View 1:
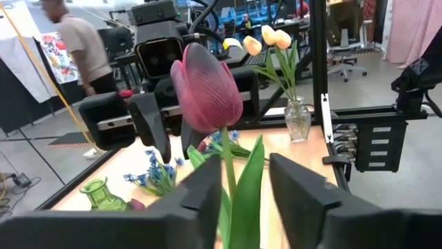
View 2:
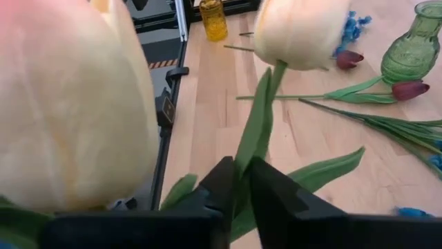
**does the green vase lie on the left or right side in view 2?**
right

